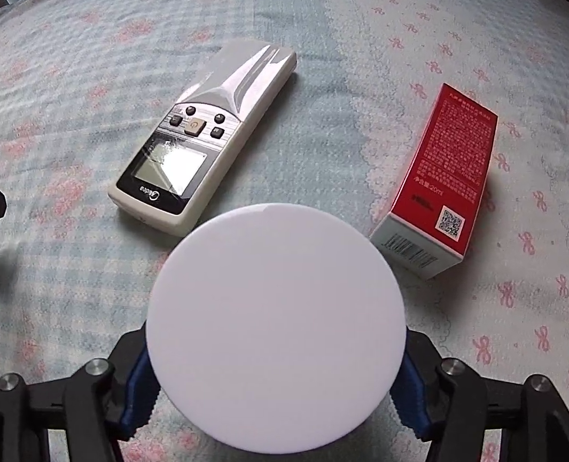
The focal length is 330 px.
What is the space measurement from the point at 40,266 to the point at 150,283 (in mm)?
84

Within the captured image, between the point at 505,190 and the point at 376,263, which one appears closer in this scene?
the point at 376,263

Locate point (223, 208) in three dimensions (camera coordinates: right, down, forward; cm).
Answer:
(-3.4, -1.3, 18.0)

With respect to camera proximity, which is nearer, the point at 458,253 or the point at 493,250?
the point at 458,253

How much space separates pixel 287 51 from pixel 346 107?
0.060 meters

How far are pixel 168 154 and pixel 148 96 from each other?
8.0 centimetres

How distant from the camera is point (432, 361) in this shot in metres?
0.081

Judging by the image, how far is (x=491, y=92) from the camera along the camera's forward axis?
216 millimetres

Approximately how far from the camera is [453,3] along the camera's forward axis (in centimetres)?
28.3

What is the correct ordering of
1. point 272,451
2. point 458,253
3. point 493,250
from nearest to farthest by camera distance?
point 272,451 < point 458,253 < point 493,250

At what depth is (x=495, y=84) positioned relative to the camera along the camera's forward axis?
219 millimetres

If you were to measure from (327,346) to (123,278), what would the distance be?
13.1 cm

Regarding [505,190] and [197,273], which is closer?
[197,273]

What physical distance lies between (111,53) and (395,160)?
0.275 metres

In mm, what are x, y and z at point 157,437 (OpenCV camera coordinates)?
(-59, 100, 126)

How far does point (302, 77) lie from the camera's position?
22.3 centimetres

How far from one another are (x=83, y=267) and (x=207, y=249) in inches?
5.02

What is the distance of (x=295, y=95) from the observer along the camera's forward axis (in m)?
0.216

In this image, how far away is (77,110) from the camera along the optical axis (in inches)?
8.62

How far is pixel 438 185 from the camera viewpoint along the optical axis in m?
0.141

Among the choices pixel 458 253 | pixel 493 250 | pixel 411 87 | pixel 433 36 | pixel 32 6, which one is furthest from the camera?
pixel 32 6

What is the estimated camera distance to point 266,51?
0.210 m

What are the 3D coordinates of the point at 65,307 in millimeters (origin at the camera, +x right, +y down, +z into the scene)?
(-125, 46, 155)
